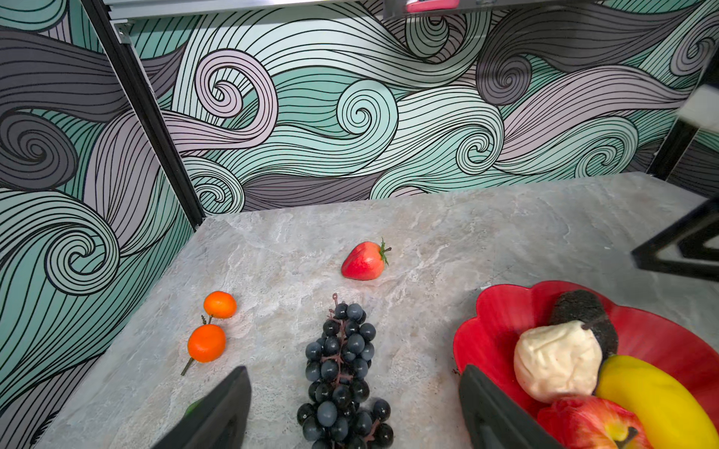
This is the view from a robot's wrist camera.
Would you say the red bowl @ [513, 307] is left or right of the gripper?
right
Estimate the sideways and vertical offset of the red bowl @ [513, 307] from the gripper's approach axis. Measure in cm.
right: 19.7 cm; down: 13.4 cm
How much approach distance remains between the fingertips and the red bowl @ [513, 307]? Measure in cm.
17.5 cm
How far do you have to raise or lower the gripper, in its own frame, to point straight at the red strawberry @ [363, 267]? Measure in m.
down: 0.139 m
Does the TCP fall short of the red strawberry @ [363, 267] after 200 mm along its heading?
yep
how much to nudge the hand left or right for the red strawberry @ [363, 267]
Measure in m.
right: 0.013 m
